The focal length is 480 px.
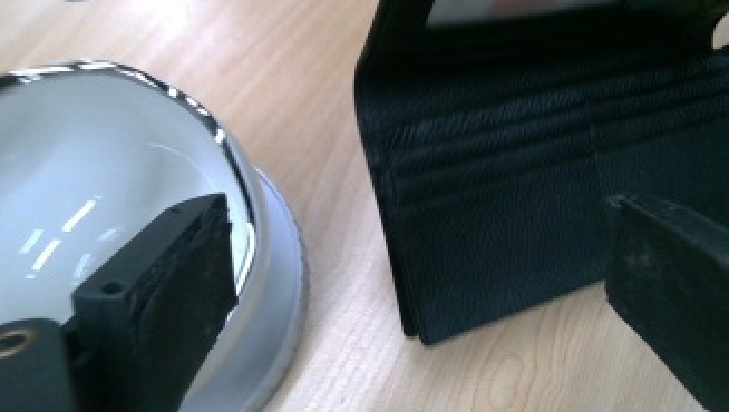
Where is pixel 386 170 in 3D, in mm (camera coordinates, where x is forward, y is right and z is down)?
(175, 8, -13)

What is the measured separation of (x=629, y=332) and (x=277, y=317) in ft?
0.52

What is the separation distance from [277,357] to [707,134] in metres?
0.21

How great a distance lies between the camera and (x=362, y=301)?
9.15 inches

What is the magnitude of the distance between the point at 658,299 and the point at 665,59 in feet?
0.54

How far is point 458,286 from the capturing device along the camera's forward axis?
19.2cm

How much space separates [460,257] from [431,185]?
0.103ft

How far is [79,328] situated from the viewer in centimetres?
6.7

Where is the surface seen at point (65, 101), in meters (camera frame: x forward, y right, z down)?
(0.179, -0.112, -0.039)

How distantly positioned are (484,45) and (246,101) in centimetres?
16.6

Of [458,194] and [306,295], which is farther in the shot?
[306,295]

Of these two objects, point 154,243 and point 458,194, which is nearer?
point 154,243

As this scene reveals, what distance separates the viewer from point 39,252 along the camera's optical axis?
20.5 cm

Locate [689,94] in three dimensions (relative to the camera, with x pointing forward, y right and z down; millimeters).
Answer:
(207, 142, -49)

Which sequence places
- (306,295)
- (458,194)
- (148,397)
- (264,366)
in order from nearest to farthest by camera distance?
(148,397) → (458,194) → (264,366) → (306,295)

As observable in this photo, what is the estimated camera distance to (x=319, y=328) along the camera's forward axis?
228 mm

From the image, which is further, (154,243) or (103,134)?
(103,134)

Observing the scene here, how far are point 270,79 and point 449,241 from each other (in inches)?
6.70

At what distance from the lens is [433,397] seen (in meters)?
0.21

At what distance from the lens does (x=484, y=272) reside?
0.635ft

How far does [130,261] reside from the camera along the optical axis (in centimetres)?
7.4

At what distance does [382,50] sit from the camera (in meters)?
0.16

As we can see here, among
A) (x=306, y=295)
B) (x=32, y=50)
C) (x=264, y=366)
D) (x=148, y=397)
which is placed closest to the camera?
(x=148, y=397)
